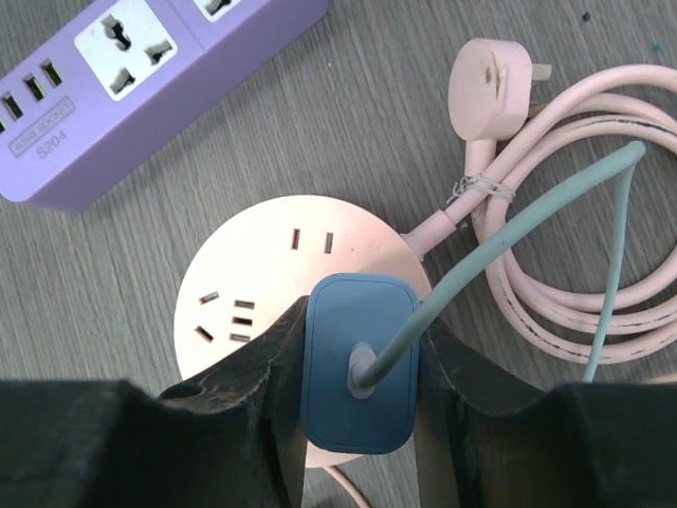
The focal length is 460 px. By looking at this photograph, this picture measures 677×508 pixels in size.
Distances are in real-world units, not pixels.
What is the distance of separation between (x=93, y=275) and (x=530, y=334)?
19.5 centimetres

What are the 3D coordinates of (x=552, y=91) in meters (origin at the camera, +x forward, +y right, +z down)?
(0.184, 0.089, -0.068)

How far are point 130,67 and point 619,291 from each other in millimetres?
213

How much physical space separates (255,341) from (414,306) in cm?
3.8

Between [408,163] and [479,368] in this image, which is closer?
[479,368]

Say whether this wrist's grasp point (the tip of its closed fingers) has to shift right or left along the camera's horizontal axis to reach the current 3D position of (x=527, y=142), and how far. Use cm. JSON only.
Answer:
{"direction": "right", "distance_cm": 6.1}

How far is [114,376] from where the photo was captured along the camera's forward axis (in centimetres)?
21.6

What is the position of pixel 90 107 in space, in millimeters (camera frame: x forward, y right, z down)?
(190, -99, -59)

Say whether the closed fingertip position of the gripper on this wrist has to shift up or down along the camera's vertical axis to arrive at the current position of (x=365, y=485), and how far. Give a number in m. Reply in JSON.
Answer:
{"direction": "down", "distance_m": 0.080}

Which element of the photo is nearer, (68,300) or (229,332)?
(229,332)

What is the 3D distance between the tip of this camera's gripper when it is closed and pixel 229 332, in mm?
52

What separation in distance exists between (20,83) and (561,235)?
0.231 meters

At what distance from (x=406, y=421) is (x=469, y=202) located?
0.093 meters

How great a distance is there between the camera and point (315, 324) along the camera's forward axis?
0.363 ft

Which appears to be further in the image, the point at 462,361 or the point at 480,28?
the point at 480,28

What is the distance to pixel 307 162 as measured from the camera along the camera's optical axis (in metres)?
0.203

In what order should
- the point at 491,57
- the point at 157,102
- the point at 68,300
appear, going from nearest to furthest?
the point at 491,57 < the point at 157,102 < the point at 68,300

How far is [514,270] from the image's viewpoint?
174mm

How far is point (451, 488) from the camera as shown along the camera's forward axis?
0.071 m

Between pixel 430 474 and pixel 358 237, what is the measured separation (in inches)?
3.34

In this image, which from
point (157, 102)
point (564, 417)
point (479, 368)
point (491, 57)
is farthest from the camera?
point (157, 102)

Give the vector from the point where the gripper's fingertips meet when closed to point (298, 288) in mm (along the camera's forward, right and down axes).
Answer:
(12, -22, -5)

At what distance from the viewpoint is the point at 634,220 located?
0.175 metres

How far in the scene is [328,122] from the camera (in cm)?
20.2

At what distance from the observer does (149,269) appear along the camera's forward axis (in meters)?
0.215

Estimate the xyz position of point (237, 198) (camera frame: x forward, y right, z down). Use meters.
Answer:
(0.209, -0.045, -0.025)

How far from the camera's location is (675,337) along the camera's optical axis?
6.40 inches
